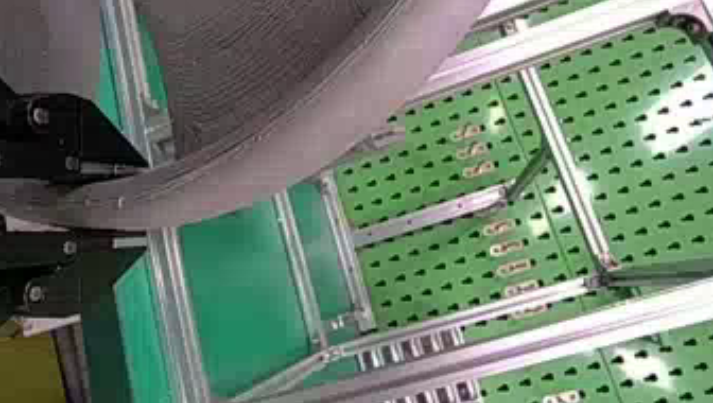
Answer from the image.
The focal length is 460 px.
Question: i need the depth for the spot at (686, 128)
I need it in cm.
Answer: 108.8

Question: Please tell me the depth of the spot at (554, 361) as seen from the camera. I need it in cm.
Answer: 104.2

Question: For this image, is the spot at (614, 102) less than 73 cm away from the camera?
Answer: no

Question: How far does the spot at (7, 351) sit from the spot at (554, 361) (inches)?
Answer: 49.3

